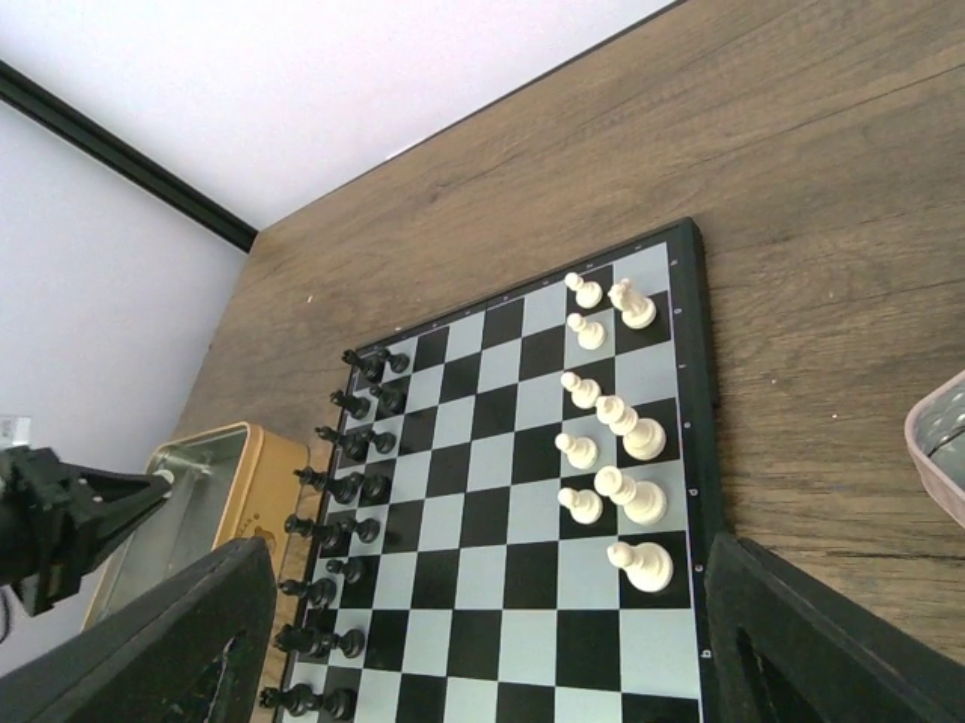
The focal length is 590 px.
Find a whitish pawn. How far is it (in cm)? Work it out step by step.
Location: (649, 565)
Edge pixels: (627, 576), (658, 546)
Size in the image = √((658 - 627)² + (576 - 546)²) = 43 px
Real size ≈ 1.9 cm
Depth = focal length · real size / size in the image = 590 · 1.9 / 43 = 26.1 cm
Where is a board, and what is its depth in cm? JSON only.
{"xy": [493, 610], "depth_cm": 29.2}
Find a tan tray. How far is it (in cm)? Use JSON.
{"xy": [235, 485], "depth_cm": 42.2}
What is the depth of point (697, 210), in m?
0.344
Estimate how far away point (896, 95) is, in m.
0.294
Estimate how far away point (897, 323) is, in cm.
24.7
